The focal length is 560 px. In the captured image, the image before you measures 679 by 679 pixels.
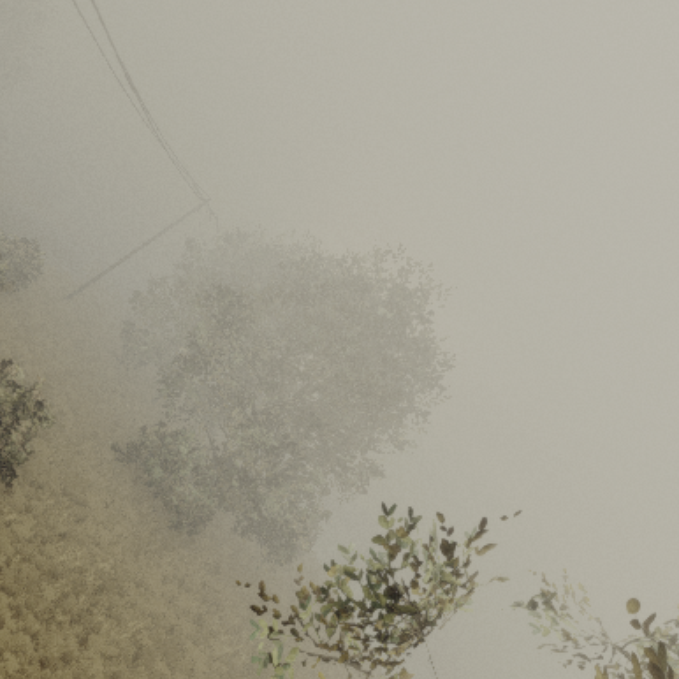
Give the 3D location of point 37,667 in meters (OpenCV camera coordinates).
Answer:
(-6.09, 6.58, 9.88)

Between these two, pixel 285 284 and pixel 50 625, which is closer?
pixel 50 625

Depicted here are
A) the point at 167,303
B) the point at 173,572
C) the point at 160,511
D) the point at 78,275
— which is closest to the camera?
the point at 173,572

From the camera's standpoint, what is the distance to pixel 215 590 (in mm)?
20070

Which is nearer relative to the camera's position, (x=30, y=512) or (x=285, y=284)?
(x=30, y=512)

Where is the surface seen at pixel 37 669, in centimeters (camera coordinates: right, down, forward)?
(-624, 678, 1011)

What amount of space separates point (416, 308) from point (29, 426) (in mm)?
15804

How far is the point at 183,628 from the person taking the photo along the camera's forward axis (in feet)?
53.0

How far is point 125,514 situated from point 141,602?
5415 millimetres

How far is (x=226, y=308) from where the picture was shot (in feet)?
79.7

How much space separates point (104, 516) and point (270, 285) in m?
14.1

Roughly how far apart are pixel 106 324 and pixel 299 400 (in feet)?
77.6

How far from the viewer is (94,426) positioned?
23.4 m

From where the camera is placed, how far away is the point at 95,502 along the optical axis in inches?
707

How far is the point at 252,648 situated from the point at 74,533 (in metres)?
8.84

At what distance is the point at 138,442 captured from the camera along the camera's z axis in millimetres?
22269

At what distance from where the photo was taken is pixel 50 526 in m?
14.4

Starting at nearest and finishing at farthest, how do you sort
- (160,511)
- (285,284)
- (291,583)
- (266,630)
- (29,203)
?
(266,630)
(160,511)
(285,284)
(291,583)
(29,203)

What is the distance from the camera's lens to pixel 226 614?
19.7 meters

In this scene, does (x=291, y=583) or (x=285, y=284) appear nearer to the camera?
(x=285, y=284)
